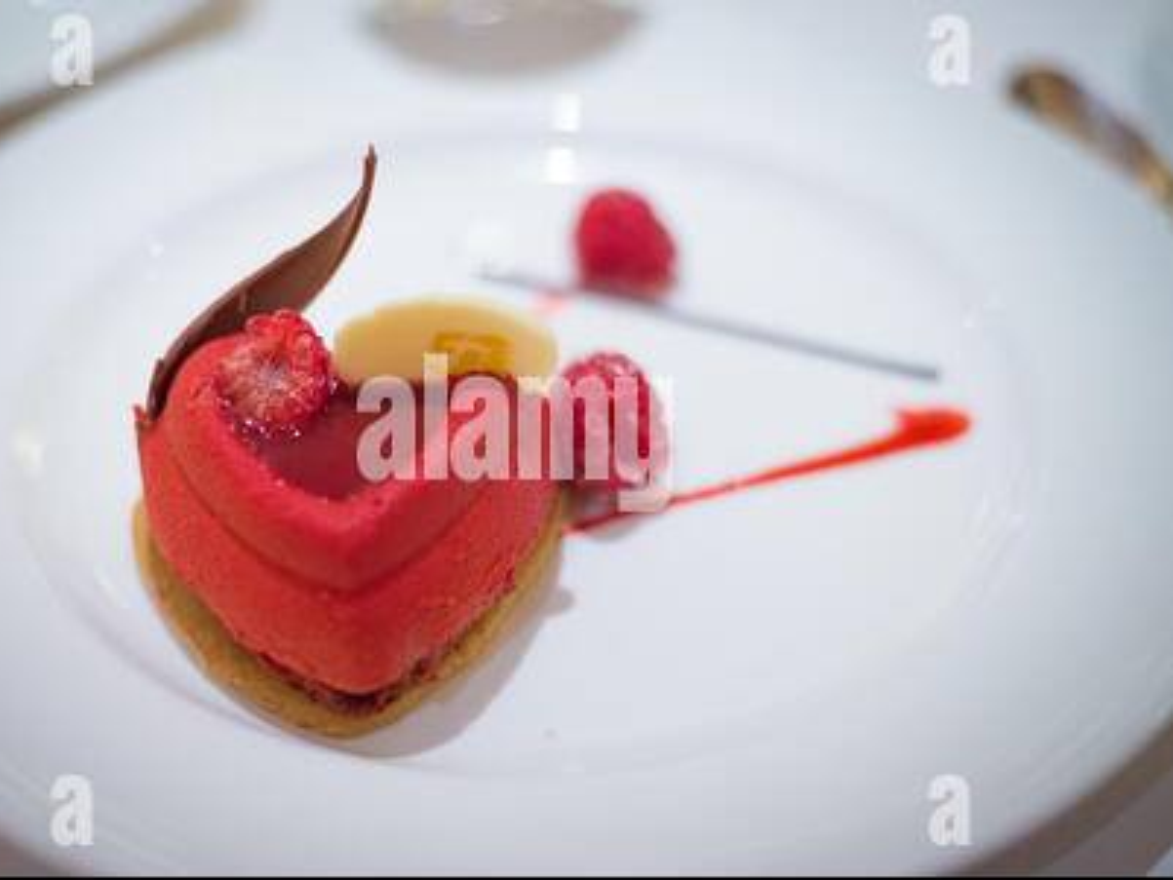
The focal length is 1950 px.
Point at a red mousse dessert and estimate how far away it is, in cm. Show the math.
Position in the image: (311, 516)
Edges: (200, 317), (416, 697)
Apparent size = sqrt((416 - 200)^2 + (697 - 317)^2) = 437 px
Actual size: about 6.4 cm
Depth = focal length * actual size / apparent size = 1950 * 6.4 / 437 = 28.6 cm
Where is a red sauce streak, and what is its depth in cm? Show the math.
Position in the image: (867, 451)
Edges: (563, 533), (969, 419)
Apparent size = sqrt((969 - 563)^2 + (533 - 419)^2) = 422 px
Actual size: about 7.2 cm
Depth = focal length * actual size / apparent size = 1950 * 7.2 / 422 = 33.3 cm
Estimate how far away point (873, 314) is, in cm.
35.3
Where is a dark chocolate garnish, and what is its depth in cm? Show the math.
Position in the image: (267, 290)
Edges: (141, 422), (375, 159)
Apparent size = sqrt((375 - 141)^2 + (422 - 159)^2) = 352 px
Actual size: about 5.4 cm
Depth = focal length * actual size / apparent size = 1950 * 5.4 / 352 = 29.9 cm
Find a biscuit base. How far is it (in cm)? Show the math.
Position in the image: (288, 694)
Edges: (185, 641), (498, 632)
Apparent size = sqrt((498 - 185)^2 + (641 - 632)^2) = 313 px
Actual size: about 4.7 cm
Depth = focal length * actual size / apparent size = 1950 * 4.7 / 313 = 29.3 cm
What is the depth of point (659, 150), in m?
0.38
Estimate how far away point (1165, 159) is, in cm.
37.1
